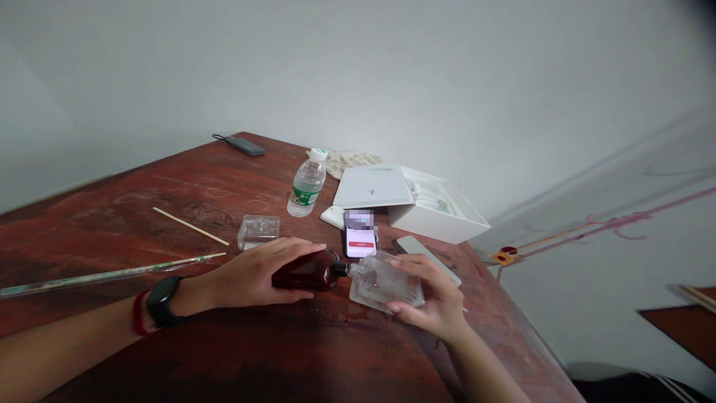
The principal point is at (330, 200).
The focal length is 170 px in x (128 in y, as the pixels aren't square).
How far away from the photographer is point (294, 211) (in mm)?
442

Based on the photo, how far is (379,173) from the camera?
23.99 inches

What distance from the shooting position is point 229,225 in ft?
1.217

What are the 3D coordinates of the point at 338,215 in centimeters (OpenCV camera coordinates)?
(2.0, 5.1, 44.7)

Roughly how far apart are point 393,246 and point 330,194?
26.7cm

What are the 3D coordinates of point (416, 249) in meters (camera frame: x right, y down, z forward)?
(0.214, 0.161, 0.437)

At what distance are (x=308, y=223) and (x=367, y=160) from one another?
21.39 inches

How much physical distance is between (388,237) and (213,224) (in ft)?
1.374

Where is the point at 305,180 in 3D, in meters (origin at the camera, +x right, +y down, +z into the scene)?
(-0.052, -0.054, 0.360)

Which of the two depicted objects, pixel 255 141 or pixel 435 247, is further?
pixel 255 141

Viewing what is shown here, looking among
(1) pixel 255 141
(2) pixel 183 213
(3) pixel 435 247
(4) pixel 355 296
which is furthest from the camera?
(1) pixel 255 141

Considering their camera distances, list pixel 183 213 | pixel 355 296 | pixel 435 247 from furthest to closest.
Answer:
1. pixel 435 247
2. pixel 183 213
3. pixel 355 296

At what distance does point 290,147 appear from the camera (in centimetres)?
81.0

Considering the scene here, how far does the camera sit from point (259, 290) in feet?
0.693

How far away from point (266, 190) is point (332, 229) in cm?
24.3

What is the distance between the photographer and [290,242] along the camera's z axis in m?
0.254

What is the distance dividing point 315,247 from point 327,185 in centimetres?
39.8

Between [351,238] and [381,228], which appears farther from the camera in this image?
[381,228]

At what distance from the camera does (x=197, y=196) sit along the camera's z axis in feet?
1.359

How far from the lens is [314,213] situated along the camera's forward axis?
475mm

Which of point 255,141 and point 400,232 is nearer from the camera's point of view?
point 400,232

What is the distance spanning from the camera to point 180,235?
0.322 m

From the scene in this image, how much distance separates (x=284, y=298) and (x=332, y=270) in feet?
0.245
